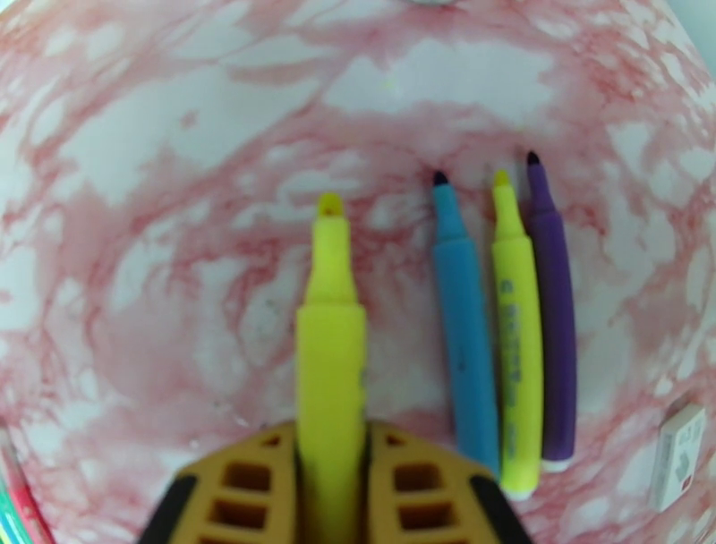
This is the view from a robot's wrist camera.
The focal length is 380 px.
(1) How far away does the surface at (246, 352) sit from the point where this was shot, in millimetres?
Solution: 127 mm
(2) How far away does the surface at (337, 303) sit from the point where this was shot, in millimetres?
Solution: 81 mm
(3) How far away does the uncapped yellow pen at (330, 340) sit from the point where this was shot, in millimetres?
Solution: 79 mm
